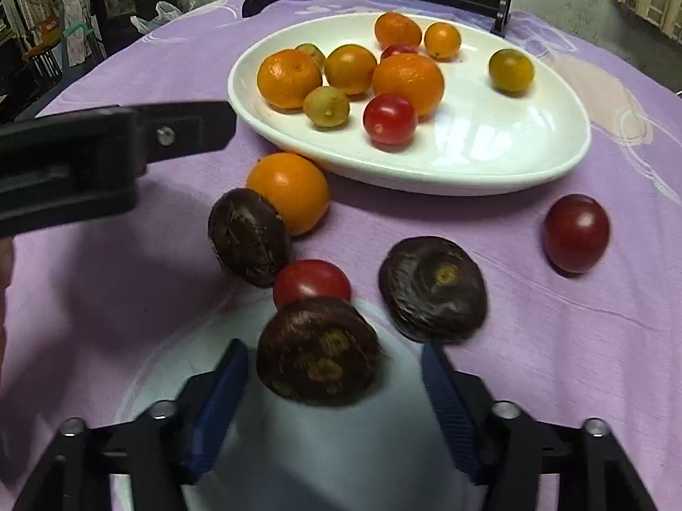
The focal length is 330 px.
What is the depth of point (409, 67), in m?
0.17
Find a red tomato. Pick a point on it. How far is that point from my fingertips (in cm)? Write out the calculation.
Where the fingertips would meet: pixel (339, 351), depth ≈ 12.9 cm
Red tomato: pixel (311, 281), depth ≈ 12.2 cm
Ahead = object depth − fingertip depth = 12.2 − 12.9 = -0.7 cm
Right of the fingertips ≈ -1.0 cm
Down from the fingertips ≈ -2.8 cm
Straight-line distance = √(ahead² + right² + down²) = √((-0.7)² + (-1.0)² + (-2.8)²) = 3.1 cm
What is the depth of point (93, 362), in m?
0.13
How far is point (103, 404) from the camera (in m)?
0.12
